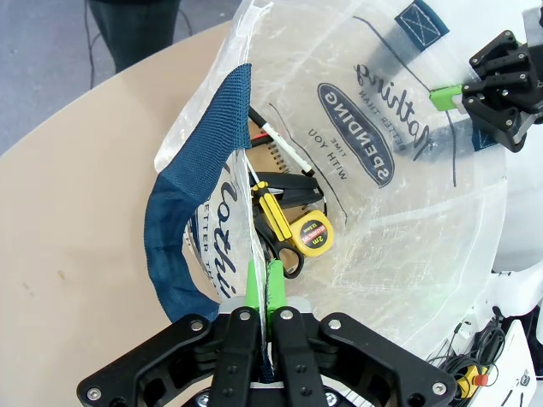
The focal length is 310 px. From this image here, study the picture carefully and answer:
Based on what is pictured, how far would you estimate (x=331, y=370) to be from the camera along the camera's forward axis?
0.098 m

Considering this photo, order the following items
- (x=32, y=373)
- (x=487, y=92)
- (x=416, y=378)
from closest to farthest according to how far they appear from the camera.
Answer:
1. (x=416, y=378)
2. (x=487, y=92)
3. (x=32, y=373)

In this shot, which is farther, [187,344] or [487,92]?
[487,92]

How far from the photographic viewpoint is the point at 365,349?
0.086 metres

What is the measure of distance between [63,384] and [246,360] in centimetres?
37.6

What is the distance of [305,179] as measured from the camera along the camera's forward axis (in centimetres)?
39.4

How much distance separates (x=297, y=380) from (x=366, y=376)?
0.098 feet

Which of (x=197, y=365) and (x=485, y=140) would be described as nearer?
(x=197, y=365)

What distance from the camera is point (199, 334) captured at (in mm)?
94

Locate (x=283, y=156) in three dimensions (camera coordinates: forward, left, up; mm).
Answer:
(397, -15, 61)

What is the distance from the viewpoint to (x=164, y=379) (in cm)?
8.3

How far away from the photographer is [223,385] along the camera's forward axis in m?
0.071

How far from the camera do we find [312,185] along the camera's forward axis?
39.5cm

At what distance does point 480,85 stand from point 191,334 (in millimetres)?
257

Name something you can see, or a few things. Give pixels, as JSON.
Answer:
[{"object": "dark blue handle", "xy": [182, 213]}]

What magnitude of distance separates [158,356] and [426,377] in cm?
7.9

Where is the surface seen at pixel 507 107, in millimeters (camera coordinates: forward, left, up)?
(178, -178, 73)

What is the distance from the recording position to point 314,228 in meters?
0.394
